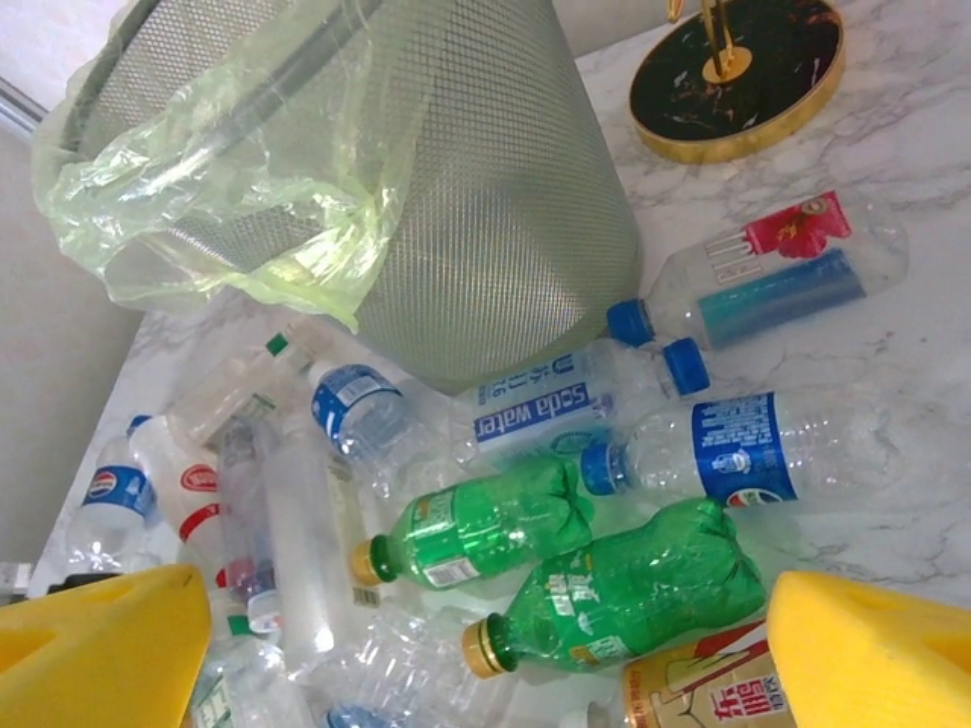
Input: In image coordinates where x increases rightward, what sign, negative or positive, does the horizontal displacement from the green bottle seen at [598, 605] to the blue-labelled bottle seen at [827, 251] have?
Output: Positive.
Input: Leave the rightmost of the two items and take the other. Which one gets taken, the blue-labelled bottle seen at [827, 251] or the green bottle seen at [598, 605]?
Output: The green bottle.
